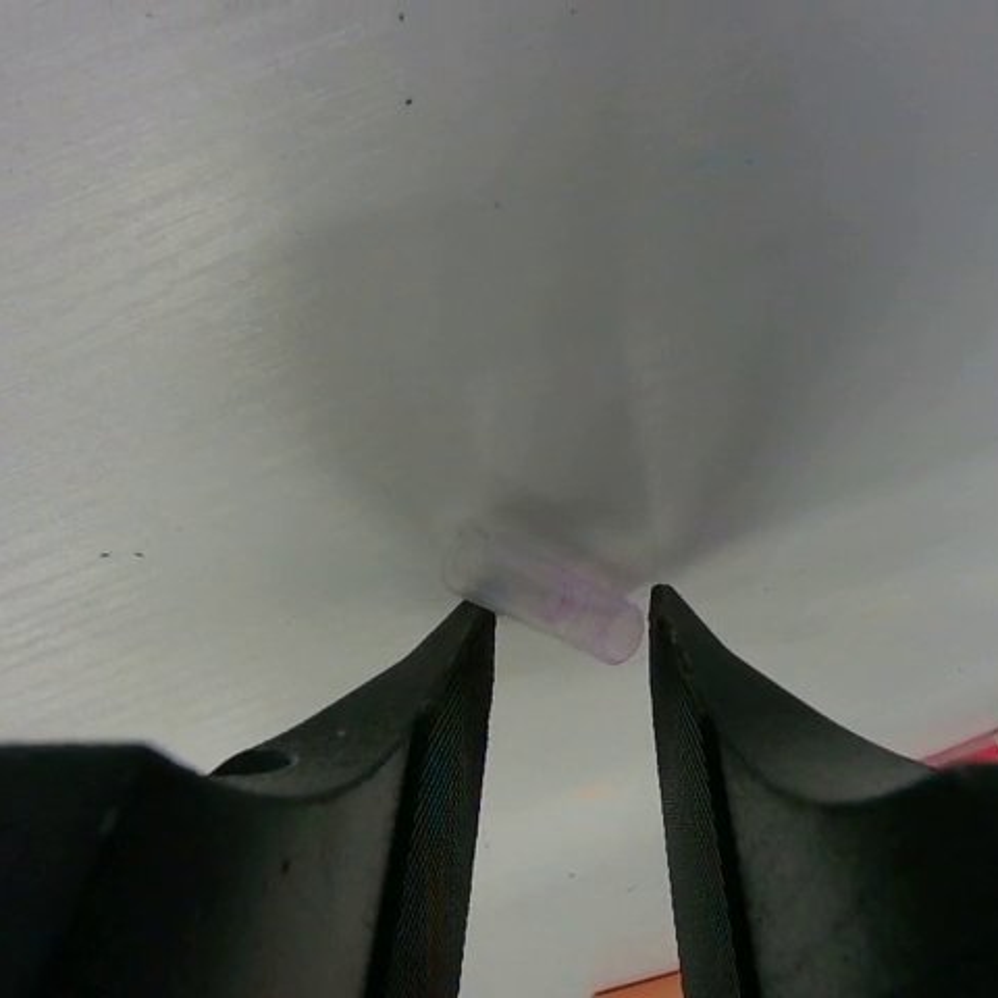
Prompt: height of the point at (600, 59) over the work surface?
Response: 0 mm.

